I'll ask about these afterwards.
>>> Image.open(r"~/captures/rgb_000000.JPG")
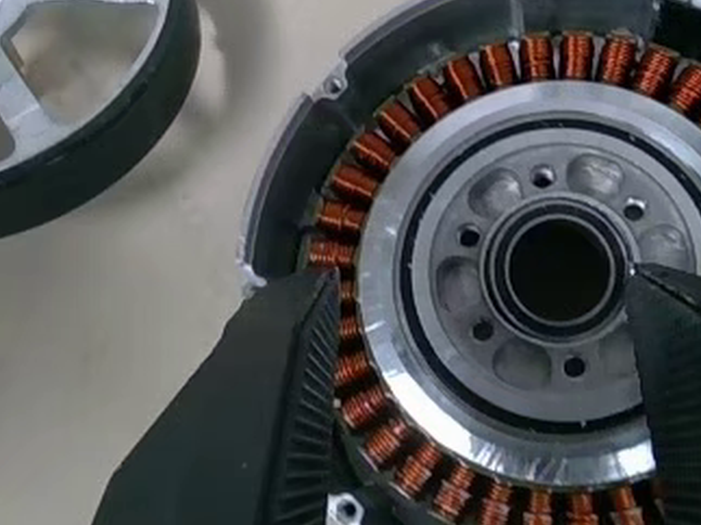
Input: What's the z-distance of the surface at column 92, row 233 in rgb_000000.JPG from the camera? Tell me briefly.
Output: I'd estimate 0.17 meters.
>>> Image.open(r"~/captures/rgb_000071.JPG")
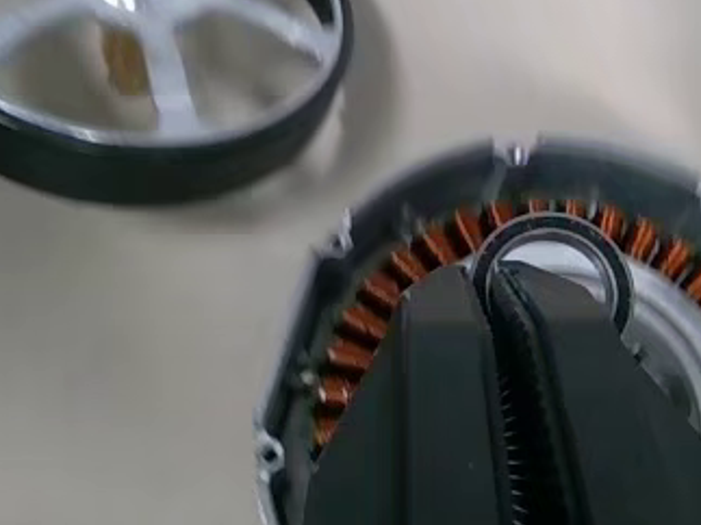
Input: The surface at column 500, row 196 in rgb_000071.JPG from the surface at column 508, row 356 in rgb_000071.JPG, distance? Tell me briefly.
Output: 0.06 meters or so.
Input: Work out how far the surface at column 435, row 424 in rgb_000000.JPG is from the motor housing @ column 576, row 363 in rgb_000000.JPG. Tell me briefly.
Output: Best guess: 0.02 meters.
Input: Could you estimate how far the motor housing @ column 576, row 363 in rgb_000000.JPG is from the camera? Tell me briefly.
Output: 0.12 meters.
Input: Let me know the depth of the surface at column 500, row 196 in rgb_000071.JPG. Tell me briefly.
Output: It's 0.14 meters away.
